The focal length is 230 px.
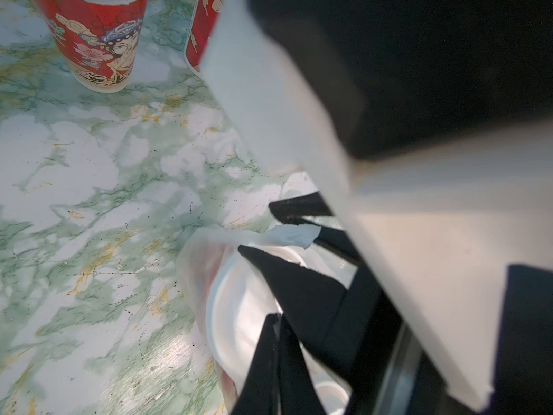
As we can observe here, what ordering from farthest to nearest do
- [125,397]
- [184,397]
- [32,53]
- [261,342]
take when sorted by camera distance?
1. [184,397]
2. [125,397]
3. [32,53]
4. [261,342]

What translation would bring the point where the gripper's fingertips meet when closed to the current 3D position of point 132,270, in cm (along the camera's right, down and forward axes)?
(-16.7, 2.3, 17.4)

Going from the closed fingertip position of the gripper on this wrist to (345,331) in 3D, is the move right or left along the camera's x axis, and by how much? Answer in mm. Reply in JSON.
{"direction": "right", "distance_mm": 23}

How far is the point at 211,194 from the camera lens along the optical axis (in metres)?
0.329

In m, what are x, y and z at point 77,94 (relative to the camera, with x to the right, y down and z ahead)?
(-0.220, -0.117, 0.246)

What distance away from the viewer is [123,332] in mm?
265

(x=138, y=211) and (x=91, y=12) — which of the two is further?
(x=138, y=211)

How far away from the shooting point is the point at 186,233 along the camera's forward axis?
0.308 m

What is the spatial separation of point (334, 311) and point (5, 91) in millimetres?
342

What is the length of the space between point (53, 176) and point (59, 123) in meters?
0.054

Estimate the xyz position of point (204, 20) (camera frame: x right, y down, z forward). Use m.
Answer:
(-0.080, -0.195, 0.247)

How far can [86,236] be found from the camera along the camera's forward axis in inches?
9.76

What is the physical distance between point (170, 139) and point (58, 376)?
0.853 feet

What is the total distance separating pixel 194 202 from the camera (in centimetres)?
31.5

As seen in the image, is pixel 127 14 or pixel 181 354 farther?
pixel 181 354

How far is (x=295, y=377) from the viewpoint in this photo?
0.219 feet

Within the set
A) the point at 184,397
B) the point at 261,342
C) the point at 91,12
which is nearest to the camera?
the point at 261,342

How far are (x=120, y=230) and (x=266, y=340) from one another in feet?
0.845

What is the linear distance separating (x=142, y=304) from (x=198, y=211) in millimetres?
121

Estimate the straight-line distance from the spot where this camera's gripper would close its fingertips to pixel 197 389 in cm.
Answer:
29.0

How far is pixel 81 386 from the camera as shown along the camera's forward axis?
0.243 meters

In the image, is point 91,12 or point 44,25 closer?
point 91,12

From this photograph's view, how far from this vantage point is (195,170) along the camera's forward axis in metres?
0.318

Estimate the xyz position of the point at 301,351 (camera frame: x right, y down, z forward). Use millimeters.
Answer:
(8, 42, 76)

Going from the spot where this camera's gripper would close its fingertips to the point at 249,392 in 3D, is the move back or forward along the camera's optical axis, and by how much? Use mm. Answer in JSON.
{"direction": "back", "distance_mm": 35}

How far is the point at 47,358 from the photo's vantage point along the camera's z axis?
22.9cm

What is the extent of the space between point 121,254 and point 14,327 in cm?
9.8
